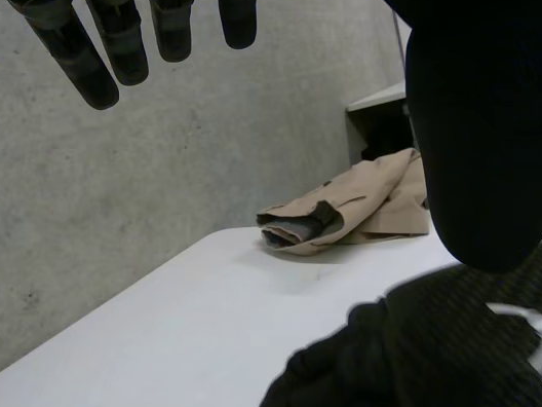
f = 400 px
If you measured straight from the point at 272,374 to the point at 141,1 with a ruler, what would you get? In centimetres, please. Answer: 79.2 centimetres
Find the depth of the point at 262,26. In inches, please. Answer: 48.7 inches
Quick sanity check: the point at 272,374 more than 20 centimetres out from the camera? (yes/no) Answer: yes
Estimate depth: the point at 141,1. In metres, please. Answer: 0.837 metres
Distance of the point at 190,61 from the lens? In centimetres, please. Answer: 95.9 centimetres
